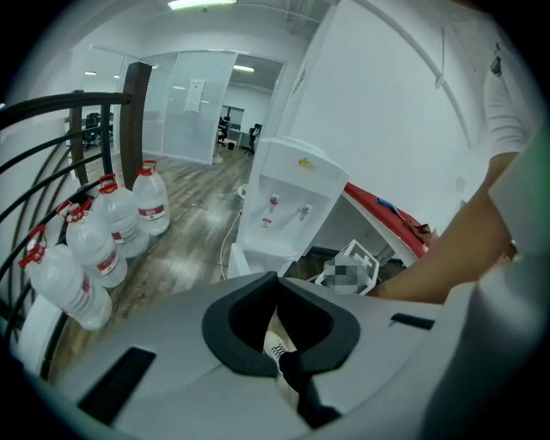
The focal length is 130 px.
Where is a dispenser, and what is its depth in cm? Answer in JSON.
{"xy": [288, 202], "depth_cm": 42.2}
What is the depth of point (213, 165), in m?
2.520
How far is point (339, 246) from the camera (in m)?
1.125
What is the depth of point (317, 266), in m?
1.067
